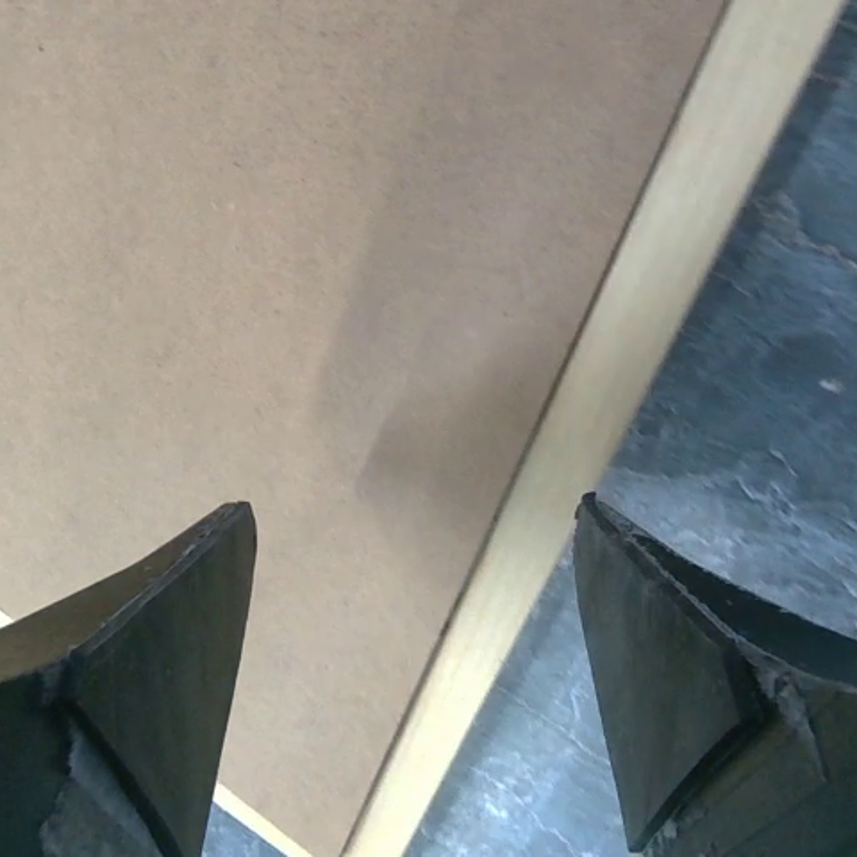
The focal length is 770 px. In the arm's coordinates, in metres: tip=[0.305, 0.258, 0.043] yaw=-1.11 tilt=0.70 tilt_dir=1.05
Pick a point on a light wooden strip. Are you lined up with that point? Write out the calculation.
Light wooden strip: at (768, 36)
Going straight down, the gripper lands at: (465, 471)
Error right in the image ≈ 0.052 m
Error up in the image ≈ 0.084 m
Image right, in the arm's axes = (cos(yaw), sin(yaw)) = (cos(-1.11), sin(-1.11)) = (0.445, -0.896)
Image up, in the arm's axes = (-sin(yaw), cos(yaw)) = (0.896, 0.445)
Move = error right × image right + error up × image up = 0.052 × (0.445, -0.896) + 0.084 × (0.896, 0.445) = (0.098, -0.009) m
New position = tip + move = (0.305, 0.258) + (0.098, -0.009) = (0.403, 0.249) m
Distance to move = √(0.098² + (-0.009)²) = 0.098 m
Lined up (within 0.02 m)? 0.098 ≥ 0.02, so no
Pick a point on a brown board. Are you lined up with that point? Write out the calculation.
Brown board: at (159, 257)
Going straight down, the gripper lands at: (465, 471)
Error right in the image ≈ -0.079 m
Error up in the image ≈ 0.043 m
Image right, in the arm's axes = (cos(yaw), sin(yaw)) = (cos(-1.11), sin(-1.11)) = (0.445, -0.896)
Image up, in the arm's axes = (-sin(yaw), cos(yaw)) = (0.896, 0.445)
Move = error right × image right + error up × image up = -0.079 × (0.445, -0.896) + 0.043 × (0.896, 0.445) = (0.003, 0.090) m
New position = tip + move = (0.305, 0.258) + (0.003, 0.090) = (0.308, 0.348) m
Distance to move = √(0.003² + 0.090²) = 0.090 m
Lined up (within 0.02 m)? 0.090 ≥ 0.02, so no
